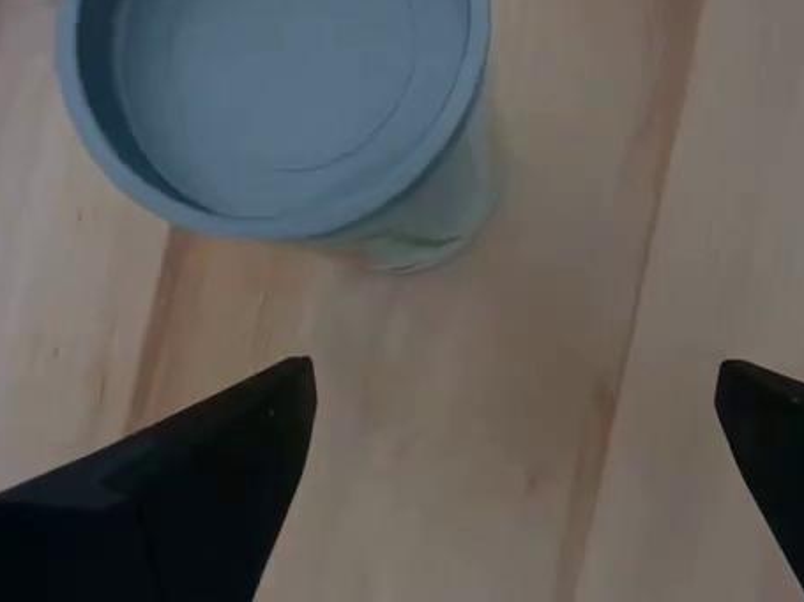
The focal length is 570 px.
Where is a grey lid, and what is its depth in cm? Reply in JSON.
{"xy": [297, 71], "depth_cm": 8.5}
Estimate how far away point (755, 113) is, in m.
0.156
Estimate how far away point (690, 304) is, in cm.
15.5
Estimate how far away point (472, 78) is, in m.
0.078
